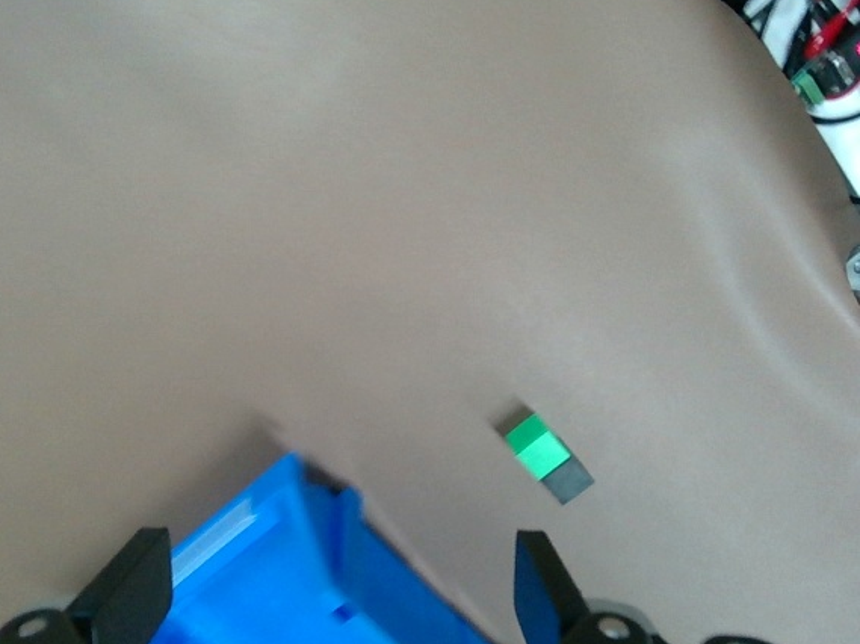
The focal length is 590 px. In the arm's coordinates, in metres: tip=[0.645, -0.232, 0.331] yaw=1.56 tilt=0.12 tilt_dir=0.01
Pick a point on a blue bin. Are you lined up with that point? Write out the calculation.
Blue bin: pixel (296, 608)
Going straight down, the gripper lands at: (366, 338)
Gap right in the image ≈ -0.073 m
Gap up in the image ≈ -0.267 m
Image right, in the arm's axes = (cos(yaw), sin(yaw)) = (cos(1.56), sin(1.56)) = (0.011, 1.000)
Image up, in the arm's axes = (-sin(yaw), cos(yaw)) = (-1.000, 0.011)
Move = gap right × image right + gap up × image up = -0.073 × (0.011, 1.000) + (-0.267) × (-1.000, 0.011) = (0.266, -0.076) m
Goal = tip + move = (0.645, -0.232) + (0.266, -0.076) = (0.911, -0.308) m
Length of the move = √(0.266² + (-0.076)²) = 0.277 m
Lined up (within 0.02 m)? 0.277 ≥ 0.02, so no
